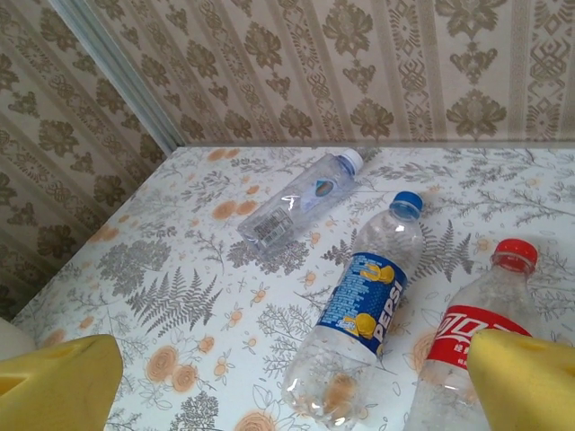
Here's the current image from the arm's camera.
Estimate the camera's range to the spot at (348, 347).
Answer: 0.273m
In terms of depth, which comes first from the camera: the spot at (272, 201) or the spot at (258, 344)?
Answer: The spot at (258, 344)
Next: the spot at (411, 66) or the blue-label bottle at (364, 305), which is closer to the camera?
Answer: The blue-label bottle at (364, 305)
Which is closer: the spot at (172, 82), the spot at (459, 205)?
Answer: The spot at (459, 205)
